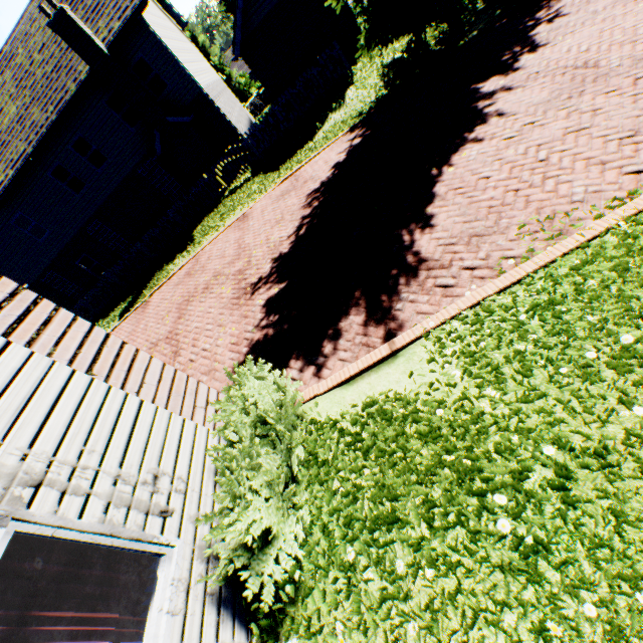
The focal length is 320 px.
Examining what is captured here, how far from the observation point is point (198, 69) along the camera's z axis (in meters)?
17.8

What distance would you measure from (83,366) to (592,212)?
247 inches

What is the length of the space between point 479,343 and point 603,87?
5.41m

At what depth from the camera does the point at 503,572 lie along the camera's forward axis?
2129 mm

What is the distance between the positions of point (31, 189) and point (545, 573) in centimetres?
2448

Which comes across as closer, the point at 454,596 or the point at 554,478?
the point at 454,596

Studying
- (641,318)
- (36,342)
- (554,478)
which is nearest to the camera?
(554,478)

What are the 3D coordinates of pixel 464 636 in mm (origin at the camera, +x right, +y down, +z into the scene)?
(896, 1971, 2012)

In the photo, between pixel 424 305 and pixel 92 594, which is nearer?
pixel 92 594

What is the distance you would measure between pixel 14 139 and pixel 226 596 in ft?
77.7

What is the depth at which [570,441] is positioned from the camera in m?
2.56

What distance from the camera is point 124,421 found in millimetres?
3010

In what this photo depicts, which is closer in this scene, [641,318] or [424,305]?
[641,318]

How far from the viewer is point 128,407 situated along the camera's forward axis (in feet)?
10.2

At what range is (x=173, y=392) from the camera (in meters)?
4.36

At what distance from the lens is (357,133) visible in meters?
10.9

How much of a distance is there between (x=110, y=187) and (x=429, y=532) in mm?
21832

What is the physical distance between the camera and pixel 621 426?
2531 mm

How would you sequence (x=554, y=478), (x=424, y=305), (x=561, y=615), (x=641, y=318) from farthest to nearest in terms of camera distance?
(x=424, y=305)
(x=641, y=318)
(x=554, y=478)
(x=561, y=615)

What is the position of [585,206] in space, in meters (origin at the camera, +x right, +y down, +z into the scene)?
(3.34, -1.46, 4.07)

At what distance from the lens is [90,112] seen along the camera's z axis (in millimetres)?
15672

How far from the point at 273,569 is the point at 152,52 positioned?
20.1 metres

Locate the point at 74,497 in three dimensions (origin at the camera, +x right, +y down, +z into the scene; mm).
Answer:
(-1825, 1305, 2379)
